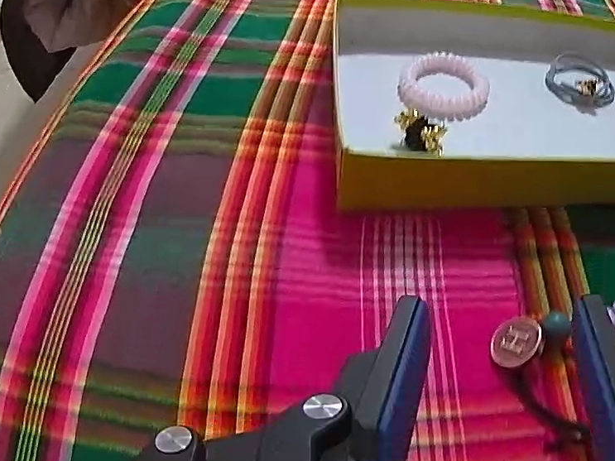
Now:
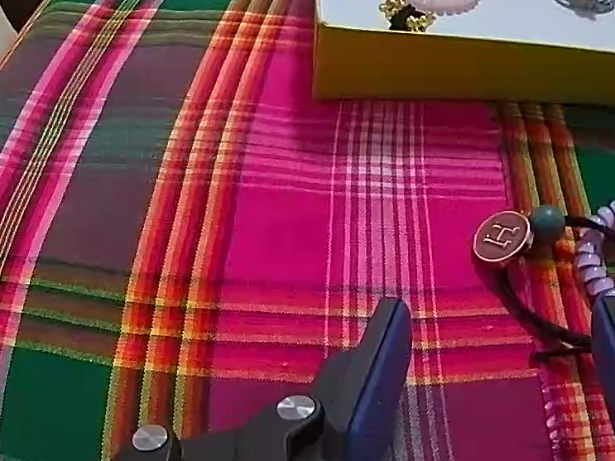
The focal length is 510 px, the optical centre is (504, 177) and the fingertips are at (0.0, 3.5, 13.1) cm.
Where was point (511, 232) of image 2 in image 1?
[524, 337]
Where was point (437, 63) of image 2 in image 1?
[451, 178]
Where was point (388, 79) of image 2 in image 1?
[406, 193]
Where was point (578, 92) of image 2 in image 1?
[582, 194]
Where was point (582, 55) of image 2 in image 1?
[584, 166]
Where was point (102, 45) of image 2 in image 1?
[130, 150]
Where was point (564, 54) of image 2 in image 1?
[568, 166]
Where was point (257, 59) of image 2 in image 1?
[282, 171]
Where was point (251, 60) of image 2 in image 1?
[276, 173]
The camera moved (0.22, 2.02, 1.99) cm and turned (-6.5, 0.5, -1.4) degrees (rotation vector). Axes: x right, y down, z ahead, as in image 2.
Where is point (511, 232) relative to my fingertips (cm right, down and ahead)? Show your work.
Match in image 1: (524, 337)
Lens distortion: too large to triangulate
Depth ≈ 16.4 cm
Right of the camera = (x - centre x) × depth / focal length = (511 - 504) × 16.4 / 510 = 0.2 cm
Down from the camera = (y - centre y) × depth / focal length = (232 - 177) × 16.4 / 510 = 1.8 cm
Offset = (right, down, depth) - fingertips = (0.2, 1.8, 16.4) - (0.0, 3.5, 13.1) = (0.2, -1.7, 3.3) cm
Is that point where the fingertips would close? no
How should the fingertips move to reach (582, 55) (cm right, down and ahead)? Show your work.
Match in image 1: (584, 166)
Lens distortion: small
Without the rotation = (584, 166) rotated by (6.5, -0.5, 1.4) degrees = (581, 110)
Disparity in y = 110 - 55 = 55 px
Pixels from centre = 110 - 177 = -67 px
Depth = (focal length × move down - pixels from centre × move ahead) / disparity = (510 × 2.02 - (-67) × 1.99) / 55 = (1030.2 - (-133.33)) / 55 = 1163.53 / 55 = 21.2 cm
Right of the camera ≈ 3.3 cm
Down from the camera ≈ -5.2 cm
Offset = (right, down, depth) - fingertips = (3.3, -5.2, 21.2) - (0.0, 3.5, 13.1) = (3.3, -8.7, 8.1) cm
Is that point where the fingertips would close? no
